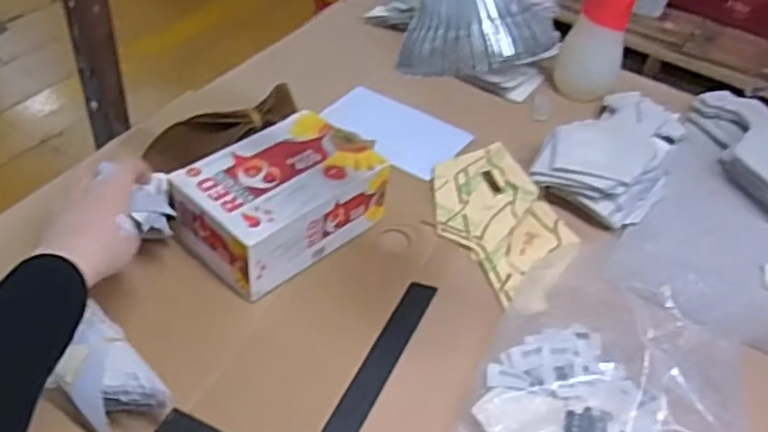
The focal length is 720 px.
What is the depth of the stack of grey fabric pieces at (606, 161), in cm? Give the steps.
Opposite edges: (647, 97), (581, 210)
Real size ≈ 13.4 cm
Apparent size = √((647 − 581)² + (210 − 97)²) = 131 px
Distance from the camera = focal length × real size ÷ apparent size = 720 × 13.4 ÷ 131 = 73.6 cm
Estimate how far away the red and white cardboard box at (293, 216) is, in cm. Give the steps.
Opposite edges: (193, 256), (371, 141)
Real size ≈ 18.6 cm
Apparent size = √((371 − 193)² + (256 − 141)²) = 212 px
Distance from the camera = focal length × real size ÷ apparent size = 720 × 18.6 ÷ 212 = 63.2 cm
